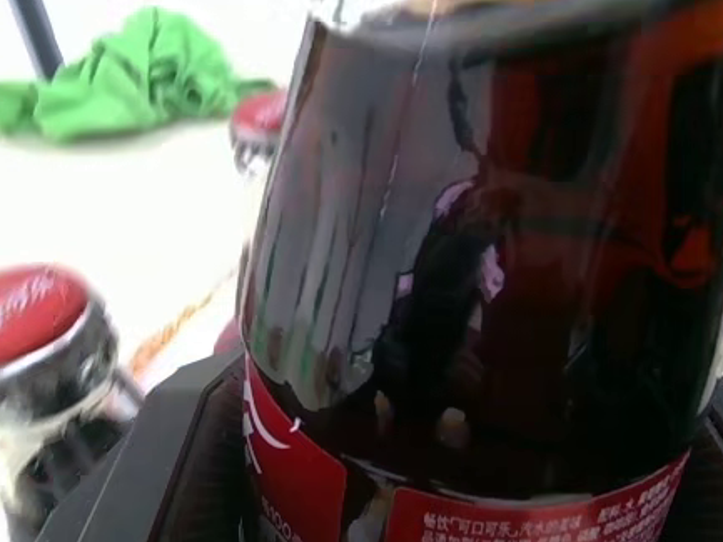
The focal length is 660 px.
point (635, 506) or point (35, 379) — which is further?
point (35, 379)

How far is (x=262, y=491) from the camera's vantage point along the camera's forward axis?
69 millimetres

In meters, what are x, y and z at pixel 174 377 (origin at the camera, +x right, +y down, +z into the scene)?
(-0.023, 0.013, 0.082)

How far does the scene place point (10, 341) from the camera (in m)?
0.118

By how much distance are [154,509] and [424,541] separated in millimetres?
26

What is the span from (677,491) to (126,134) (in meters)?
0.614

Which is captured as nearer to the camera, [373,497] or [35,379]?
[373,497]

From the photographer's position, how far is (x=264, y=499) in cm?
6.9

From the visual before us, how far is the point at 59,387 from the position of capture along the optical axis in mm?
121

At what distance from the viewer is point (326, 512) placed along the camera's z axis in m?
0.061

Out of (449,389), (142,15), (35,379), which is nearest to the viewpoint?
(449,389)

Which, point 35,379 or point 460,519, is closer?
point 460,519

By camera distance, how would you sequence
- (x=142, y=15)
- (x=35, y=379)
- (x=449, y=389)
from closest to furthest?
(x=449, y=389), (x=35, y=379), (x=142, y=15)

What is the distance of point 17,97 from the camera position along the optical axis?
0.596 meters

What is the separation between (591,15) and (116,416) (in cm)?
11.5

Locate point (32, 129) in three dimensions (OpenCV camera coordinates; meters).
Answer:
(-0.298, -0.129, 0.610)

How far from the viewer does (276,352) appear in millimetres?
63

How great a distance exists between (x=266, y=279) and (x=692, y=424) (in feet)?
0.144

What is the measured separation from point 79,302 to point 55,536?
70 mm

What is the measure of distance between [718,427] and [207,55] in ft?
2.227

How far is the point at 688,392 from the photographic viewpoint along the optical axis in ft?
0.197

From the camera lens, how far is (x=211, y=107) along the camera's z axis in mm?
611

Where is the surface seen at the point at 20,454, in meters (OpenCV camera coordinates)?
(-0.069, 0.038, 0.133)
